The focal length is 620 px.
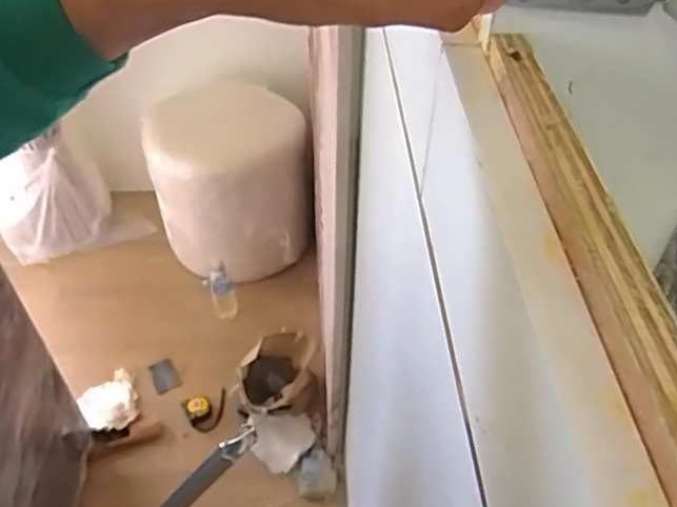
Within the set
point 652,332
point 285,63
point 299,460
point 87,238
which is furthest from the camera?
point 87,238

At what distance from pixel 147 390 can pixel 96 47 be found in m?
1.47

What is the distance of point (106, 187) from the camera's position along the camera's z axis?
197.2 cm

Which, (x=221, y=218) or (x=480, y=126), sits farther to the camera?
(x=221, y=218)

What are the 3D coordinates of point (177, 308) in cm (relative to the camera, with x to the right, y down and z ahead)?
(-47.8, 16.8, 191.2)

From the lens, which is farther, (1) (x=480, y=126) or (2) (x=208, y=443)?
(2) (x=208, y=443)

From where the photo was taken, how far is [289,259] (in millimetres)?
1805

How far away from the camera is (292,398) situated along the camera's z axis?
1.55 meters

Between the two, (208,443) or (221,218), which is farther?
(221,218)

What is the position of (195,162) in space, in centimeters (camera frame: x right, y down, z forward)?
(-41.1, -26.2, 186.5)

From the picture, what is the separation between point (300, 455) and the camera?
1.51 m

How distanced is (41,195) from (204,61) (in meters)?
0.59

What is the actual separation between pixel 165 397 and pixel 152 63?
2.837 ft

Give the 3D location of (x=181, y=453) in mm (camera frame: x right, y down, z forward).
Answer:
(-381, 493, 1550)

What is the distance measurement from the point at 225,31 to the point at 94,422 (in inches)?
40.01

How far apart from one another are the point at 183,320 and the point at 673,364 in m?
1.82

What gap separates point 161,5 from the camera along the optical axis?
0.28 m

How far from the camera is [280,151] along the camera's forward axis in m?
1.72

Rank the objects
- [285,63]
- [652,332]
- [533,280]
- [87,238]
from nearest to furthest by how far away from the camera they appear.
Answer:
1. [652,332]
2. [533,280]
3. [285,63]
4. [87,238]

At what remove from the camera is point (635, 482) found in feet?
0.52

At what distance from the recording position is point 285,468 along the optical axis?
1492mm

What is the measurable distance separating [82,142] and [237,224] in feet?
1.67

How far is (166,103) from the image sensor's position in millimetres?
1825
